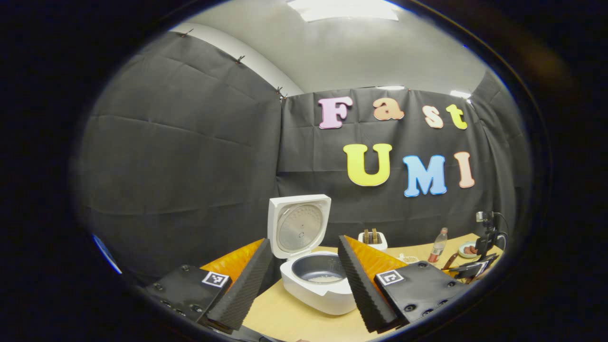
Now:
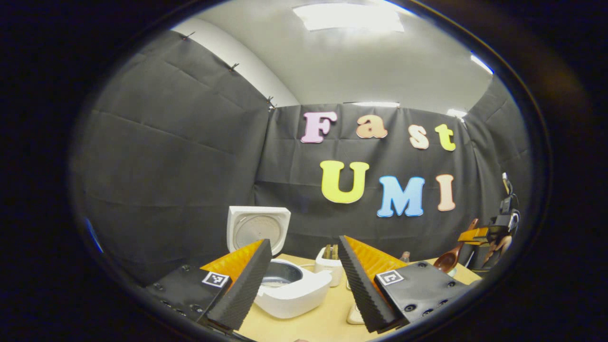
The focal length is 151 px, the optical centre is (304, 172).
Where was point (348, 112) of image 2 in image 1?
[362, 96]
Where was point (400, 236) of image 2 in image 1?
[428, 216]
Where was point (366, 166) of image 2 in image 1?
[389, 147]
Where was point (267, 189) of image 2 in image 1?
[291, 180]
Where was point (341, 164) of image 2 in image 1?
[364, 147]
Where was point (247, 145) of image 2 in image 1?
[264, 136]
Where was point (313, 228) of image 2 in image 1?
[343, 215]
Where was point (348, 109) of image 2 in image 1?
[362, 94]
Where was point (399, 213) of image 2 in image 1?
[424, 191]
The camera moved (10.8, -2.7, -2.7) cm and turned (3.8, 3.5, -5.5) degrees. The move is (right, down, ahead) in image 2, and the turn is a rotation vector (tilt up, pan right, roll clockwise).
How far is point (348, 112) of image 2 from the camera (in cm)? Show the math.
In image 1: (362, 96)
Lens distortion: too large to triangulate
Depth ≈ 116.3 cm
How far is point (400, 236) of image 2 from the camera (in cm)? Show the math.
In image 1: (428, 216)
Lens distortion: too large to triangulate
Depth ≈ 76.1 cm
